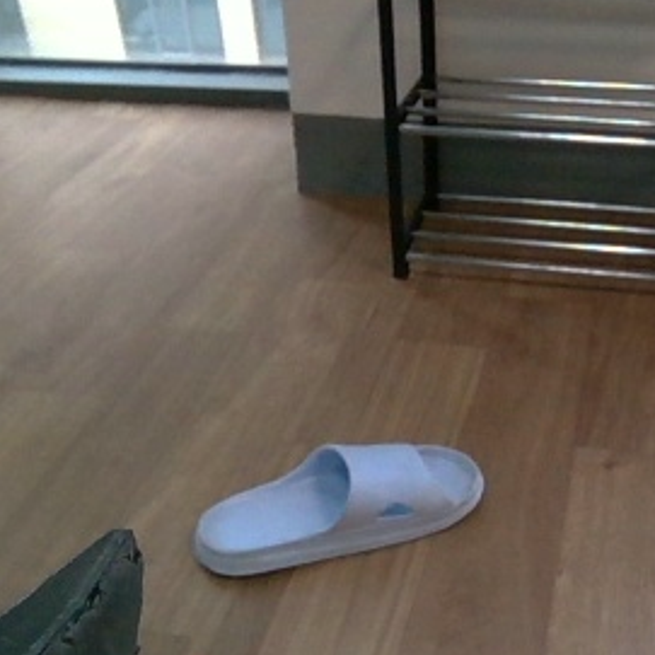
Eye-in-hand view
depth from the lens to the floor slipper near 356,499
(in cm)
79.2 centimetres
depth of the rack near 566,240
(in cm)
128.2 centimetres
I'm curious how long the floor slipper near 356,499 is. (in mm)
246 millimetres
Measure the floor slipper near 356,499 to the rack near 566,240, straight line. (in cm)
60.2 centimetres
